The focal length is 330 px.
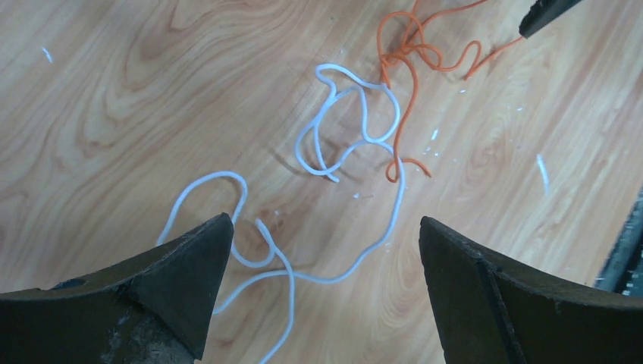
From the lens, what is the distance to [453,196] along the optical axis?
232mm

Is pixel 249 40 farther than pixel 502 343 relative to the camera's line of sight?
Yes

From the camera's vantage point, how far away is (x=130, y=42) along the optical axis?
164 millimetres

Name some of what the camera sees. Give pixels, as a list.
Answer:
- orange cable [408,49]
- white cable [356,144]

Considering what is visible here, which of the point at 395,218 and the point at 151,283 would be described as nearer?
the point at 151,283

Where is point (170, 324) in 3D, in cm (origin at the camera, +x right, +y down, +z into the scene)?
(-4.4, 3.9, 9.0)

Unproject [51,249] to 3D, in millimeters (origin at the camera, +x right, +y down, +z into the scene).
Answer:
(-136, 32, 159)

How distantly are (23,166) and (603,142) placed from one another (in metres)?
0.402

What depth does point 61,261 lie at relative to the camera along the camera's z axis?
16.1 cm

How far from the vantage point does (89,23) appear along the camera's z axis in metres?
0.158

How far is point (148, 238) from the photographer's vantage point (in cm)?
17.3

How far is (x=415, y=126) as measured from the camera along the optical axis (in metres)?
0.219

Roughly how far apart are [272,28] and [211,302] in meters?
0.148

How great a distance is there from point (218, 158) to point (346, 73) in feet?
0.302

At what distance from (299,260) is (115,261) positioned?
0.098m

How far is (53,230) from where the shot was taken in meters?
0.159

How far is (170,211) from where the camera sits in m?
0.175

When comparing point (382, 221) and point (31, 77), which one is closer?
point (31, 77)
